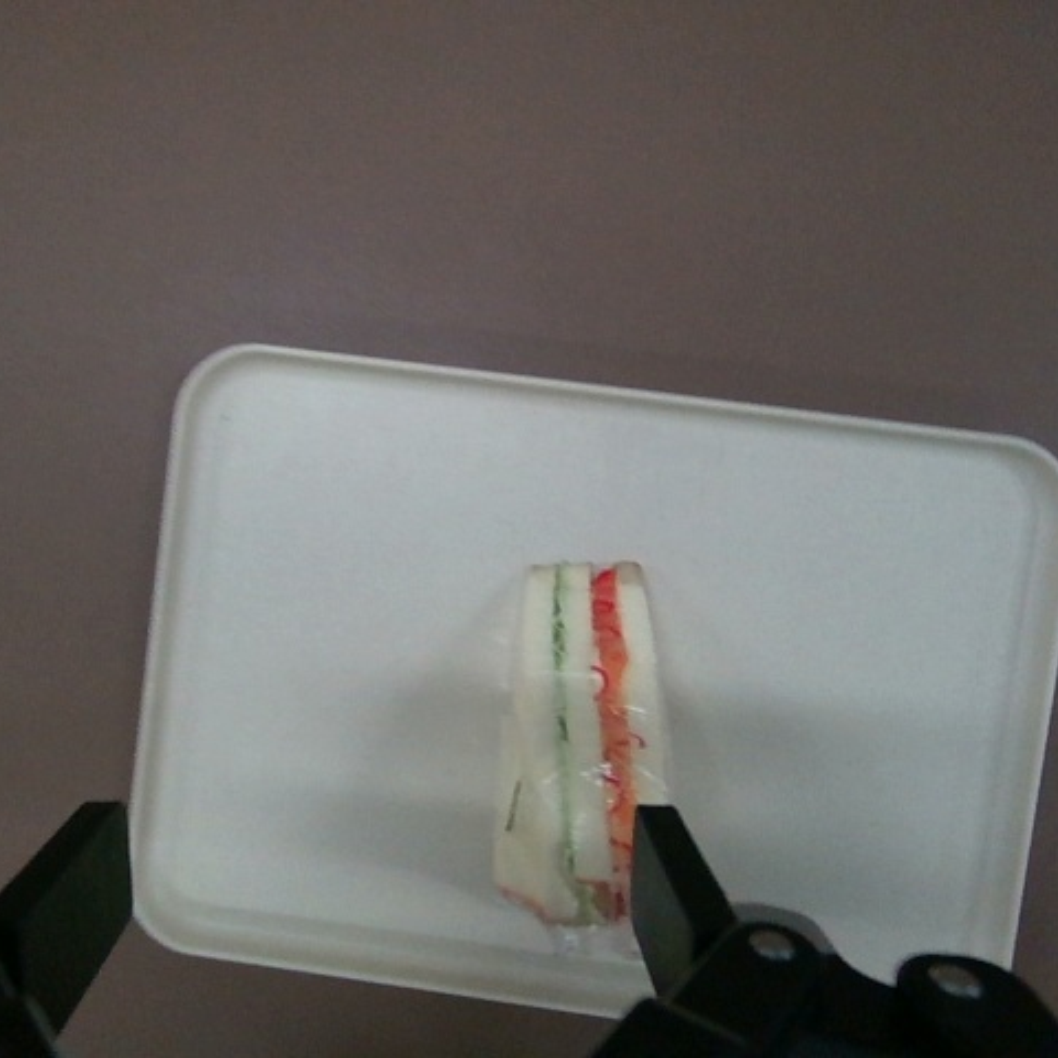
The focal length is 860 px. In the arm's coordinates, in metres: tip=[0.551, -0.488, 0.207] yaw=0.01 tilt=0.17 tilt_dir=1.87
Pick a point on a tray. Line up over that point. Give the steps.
Tray: pixel (336, 574)
Going straight down, the gripper lands at: (444, 661)
Error right in the image ≈ -0.046 m
Error up in the image ≈ 0.038 m
Image right, in the arm's axes = (cos(yaw), sin(yaw)) = (cos(0.01), sin(0.01)) = (1.000, 0.010)
Image up, in the arm's axes = (-sin(yaw), cos(yaw)) = (-0.010, 1.000)
Move = error right × image right + error up × image up = -0.046 × (1.000, 0.010) + 0.038 × (-0.010, 1.000) = (-0.046, 0.038) m
Target = tip + move = (0.551, -0.488) + (-0.046, 0.038) = (0.505, -0.450) m
Length of the move = √((-0.046)² + 0.038²) = 0.060 m
Already lined up (within 0.02 m)? 0.060 ≥ 0.02, so no
